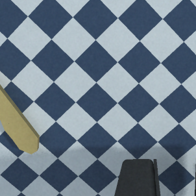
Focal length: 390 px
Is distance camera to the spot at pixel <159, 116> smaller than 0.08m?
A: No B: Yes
A: No

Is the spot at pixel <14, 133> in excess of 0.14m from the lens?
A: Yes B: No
B: No

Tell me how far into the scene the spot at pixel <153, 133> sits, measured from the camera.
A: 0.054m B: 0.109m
B: 0.109m

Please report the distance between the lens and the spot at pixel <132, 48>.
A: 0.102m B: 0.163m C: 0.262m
A: 0.102m

